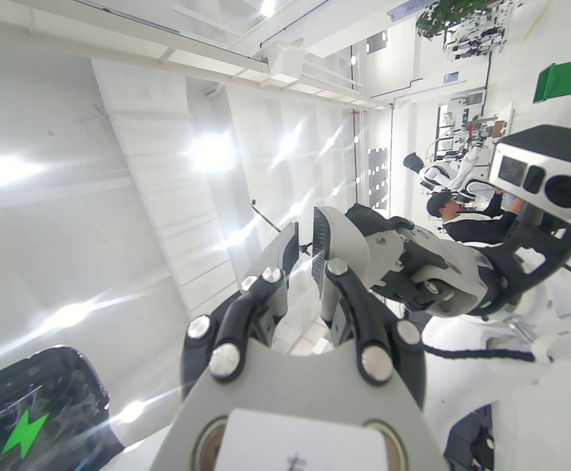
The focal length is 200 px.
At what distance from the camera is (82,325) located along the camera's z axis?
7.531 feet

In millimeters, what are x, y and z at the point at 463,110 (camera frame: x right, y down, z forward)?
(4092, -2787, 5051)

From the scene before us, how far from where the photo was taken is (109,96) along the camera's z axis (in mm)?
2130

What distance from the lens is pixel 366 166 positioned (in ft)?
22.45

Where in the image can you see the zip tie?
(265, 218)

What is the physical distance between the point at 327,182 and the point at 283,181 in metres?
1.86

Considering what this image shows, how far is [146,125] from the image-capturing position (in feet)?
7.96

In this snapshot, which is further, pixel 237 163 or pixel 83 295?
pixel 237 163

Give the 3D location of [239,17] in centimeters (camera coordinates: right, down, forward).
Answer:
(-102.0, -326.6, 319.9)

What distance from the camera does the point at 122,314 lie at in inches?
104.86

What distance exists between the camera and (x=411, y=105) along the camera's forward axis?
5776 millimetres

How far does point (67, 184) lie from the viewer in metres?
2.10

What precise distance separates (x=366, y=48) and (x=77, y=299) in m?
8.20

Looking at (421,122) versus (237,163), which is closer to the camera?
(237,163)

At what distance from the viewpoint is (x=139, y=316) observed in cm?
287.6

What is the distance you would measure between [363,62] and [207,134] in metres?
5.47

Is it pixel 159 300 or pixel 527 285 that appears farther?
pixel 159 300

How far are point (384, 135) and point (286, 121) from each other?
3705mm
